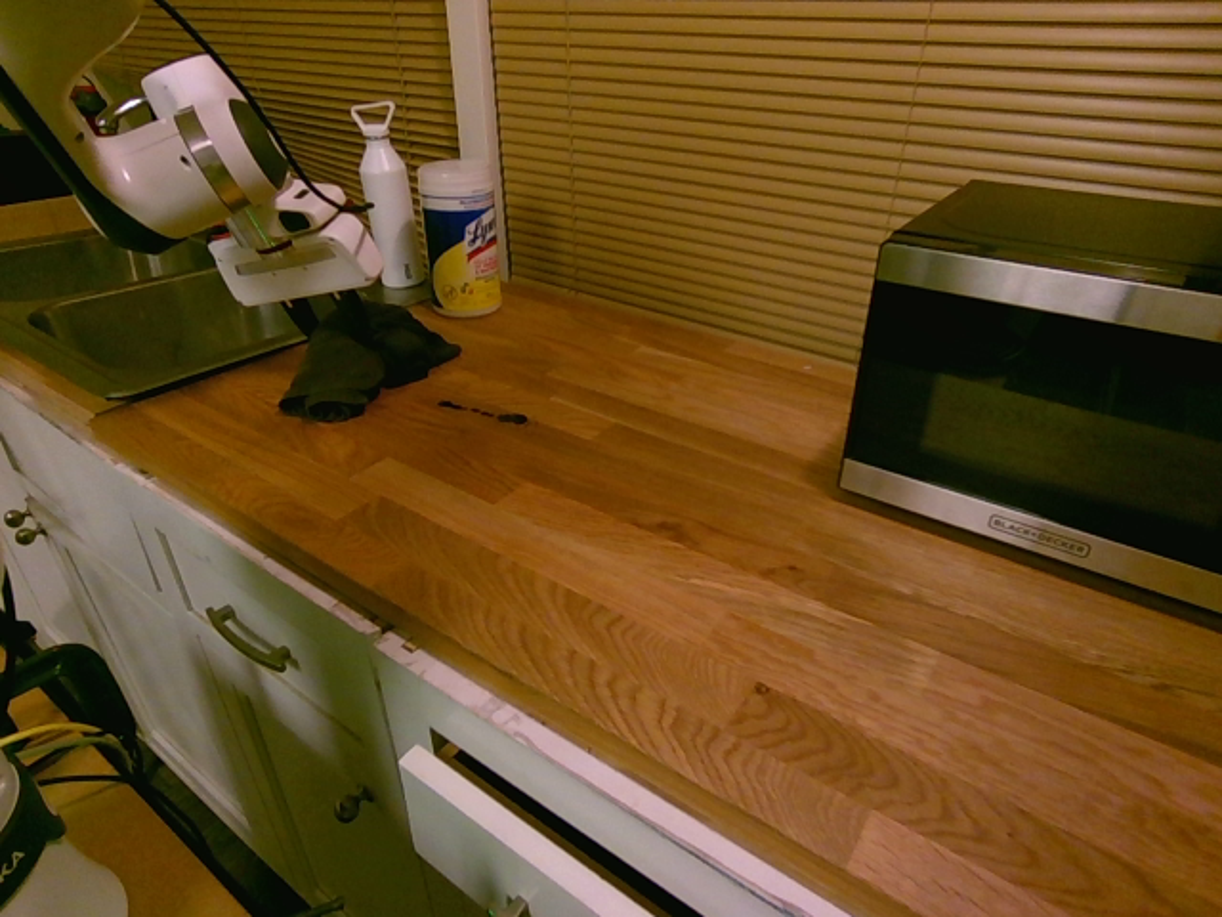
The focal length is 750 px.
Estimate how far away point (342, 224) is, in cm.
80.6
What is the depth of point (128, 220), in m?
0.66
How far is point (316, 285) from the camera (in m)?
0.85
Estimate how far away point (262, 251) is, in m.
0.82
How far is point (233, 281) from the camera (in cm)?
88.0
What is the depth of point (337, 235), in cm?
79.5
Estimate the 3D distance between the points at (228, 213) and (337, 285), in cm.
15.3
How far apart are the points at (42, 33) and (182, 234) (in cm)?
22.5
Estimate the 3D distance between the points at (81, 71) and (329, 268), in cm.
31.6
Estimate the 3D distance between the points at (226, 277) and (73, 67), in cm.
37.1
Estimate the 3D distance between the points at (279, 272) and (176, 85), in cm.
20.9
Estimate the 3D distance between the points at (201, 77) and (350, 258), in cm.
20.4
